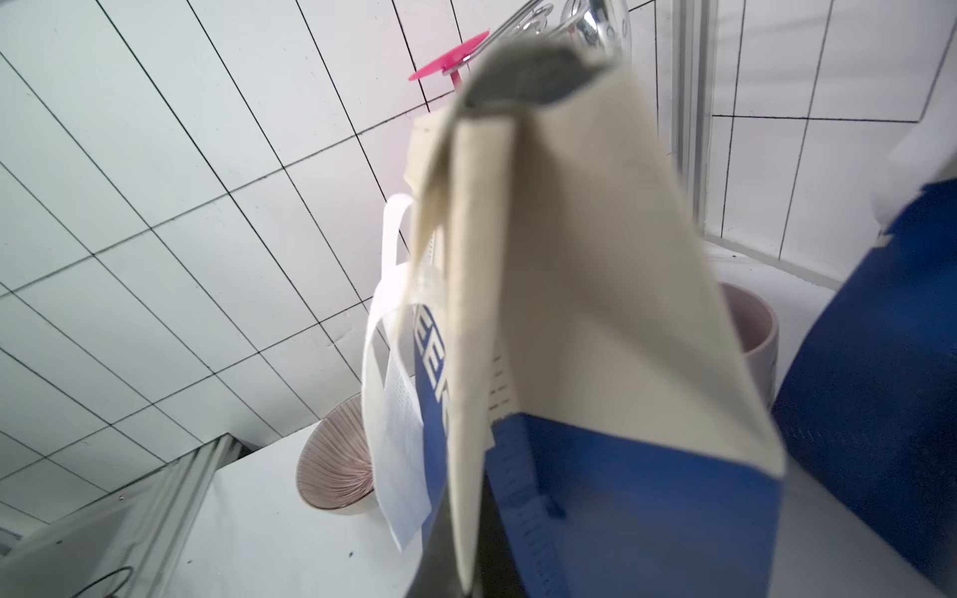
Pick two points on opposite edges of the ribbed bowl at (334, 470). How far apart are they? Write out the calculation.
Real size ~ 8.3 cm
Edge pixels: (325, 418), (339, 508)
Apparent size = sqrt((339 - 325)**2 + (508 - 418)**2) = 91 px
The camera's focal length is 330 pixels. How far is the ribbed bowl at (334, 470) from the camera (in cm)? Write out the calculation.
Distance from the camera = focal length * real size / apparent size = 330 * 8.3 / 91 = 30.1 cm
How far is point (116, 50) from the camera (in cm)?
28.0
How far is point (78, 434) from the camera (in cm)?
41.0
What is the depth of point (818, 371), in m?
0.192
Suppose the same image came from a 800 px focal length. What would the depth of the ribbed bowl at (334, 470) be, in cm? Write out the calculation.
Distance from the camera = focal length * real size / apparent size = 800 * 8.3 / 91 = 73.0 cm
